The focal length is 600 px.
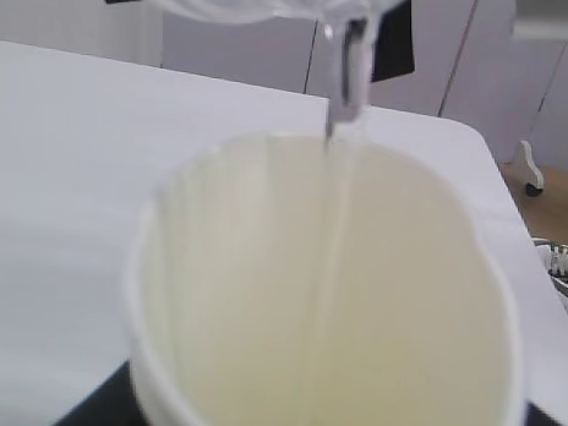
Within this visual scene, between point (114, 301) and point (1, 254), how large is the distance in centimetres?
6.2

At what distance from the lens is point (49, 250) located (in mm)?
296

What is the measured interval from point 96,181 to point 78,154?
3.4 centimetres

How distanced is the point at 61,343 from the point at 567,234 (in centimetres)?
187.9

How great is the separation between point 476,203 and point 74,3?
0.925 meters

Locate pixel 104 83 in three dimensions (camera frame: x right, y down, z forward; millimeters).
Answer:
(-141, -102, 480)

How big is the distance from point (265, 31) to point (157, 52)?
0.298m

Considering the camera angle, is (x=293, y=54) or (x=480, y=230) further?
(x=293, y=54)

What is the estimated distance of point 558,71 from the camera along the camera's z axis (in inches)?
72.85

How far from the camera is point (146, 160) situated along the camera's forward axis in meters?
0.386

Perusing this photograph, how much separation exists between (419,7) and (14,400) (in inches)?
63.68

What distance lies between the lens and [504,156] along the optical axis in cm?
201.1

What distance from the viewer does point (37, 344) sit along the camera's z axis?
244 millimetres

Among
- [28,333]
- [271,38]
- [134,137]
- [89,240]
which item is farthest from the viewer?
[271,38]

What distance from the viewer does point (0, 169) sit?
0.351 metres

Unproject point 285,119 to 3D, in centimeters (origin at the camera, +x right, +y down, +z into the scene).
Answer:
(0.1, -7.4, 47.8)

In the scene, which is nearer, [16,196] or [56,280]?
[56,280]

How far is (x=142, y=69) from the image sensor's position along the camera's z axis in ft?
1.706

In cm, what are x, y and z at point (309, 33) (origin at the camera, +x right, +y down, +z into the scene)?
(6.6, -47.4, 159.9)

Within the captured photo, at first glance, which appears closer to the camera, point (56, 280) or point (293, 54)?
point (56, 280)

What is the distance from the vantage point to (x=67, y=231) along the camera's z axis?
12.22 inches

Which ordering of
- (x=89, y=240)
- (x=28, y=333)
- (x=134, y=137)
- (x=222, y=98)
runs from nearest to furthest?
(x=28, y=333) → (x=89, y=240) → (x=134, y=137) → (x=222, y=98)

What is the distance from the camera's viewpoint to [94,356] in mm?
243
